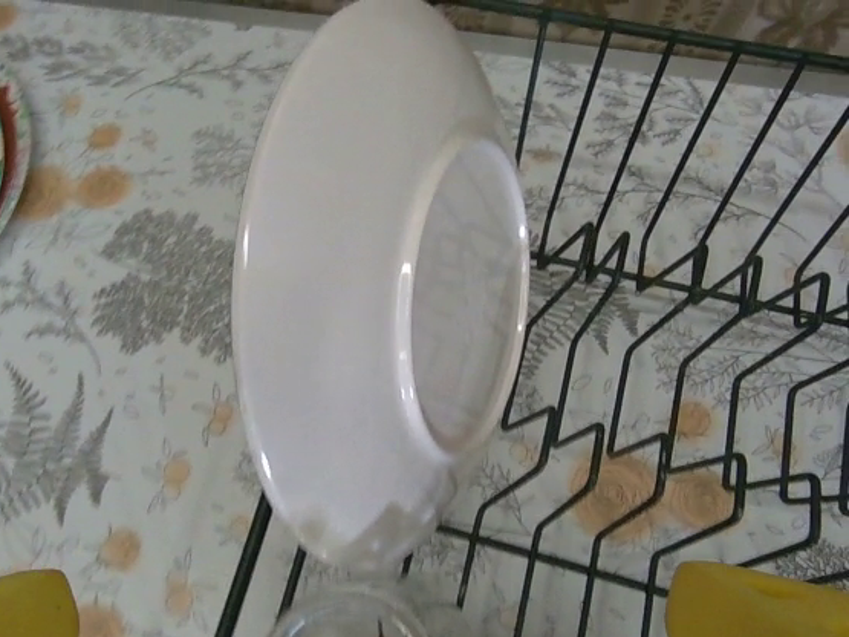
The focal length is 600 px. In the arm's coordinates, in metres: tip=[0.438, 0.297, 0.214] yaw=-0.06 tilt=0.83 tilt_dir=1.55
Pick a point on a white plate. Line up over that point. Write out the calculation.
White plate: pixel (381, 259)
Going straight down, the gripper lands at: (383, 603)
Gap right in the image ≈ 0.003 m
Gap up in the image ≈ 0.086 m
Image right, in the arm's axes = (cos(yaw), sin(yaw)) = (cos(-0.06), sin(-0.06)) = (0.998, -0.060)
Image up, in the arm's axes = (-sin(yaw), cos(yaw)) = (0.060, 0.998)
Move = gap right × image right + gap up × image up = 0.003 × (0.998, -0.060) + 0.086 × (0.060, 0.998) = (0.008, 0.086) m
Target = tip + move = (0.438, 0.297) + (0.008, 0.086) = (0.446, 0.383) m
Distance to move = √(0.008² + 0.086²) = 0.086 m
Lined up to begin with (within 0.02 m)? 0.086 ≥ 0.02, so no
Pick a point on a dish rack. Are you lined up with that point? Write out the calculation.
Dish rack: pixel (813, 305)
Going straight down, the gripper lands at: (383, 603)
Gap right in the image ≈ 0.233 m
Gap up in the image ≈ 0.146 m
Image right, in the arm's axes = (cos(yaw), sin(yaw)) = (cos(-0.06), sin(-0.06)) = (0.998, -0.060)
Image up, in the arm's axes = (-sin(yaw), cos(yaw)) = (0.060, 0.998)
Move = gap right × image right + gap up × image up = 0.233 × (0.998, -0.060) + 0.146 × (0.060, 0.998) = (0.241, 0.132) m
Target = tip + move = (0.438, 0.297) + (0.241, 0.132) = (0.679, 0.429) m
Distance to move = √(0.241² + 0.132²) = 0.275 m
Lined up (within 0.02 m)? 0.275 ≥ 0.02, so no
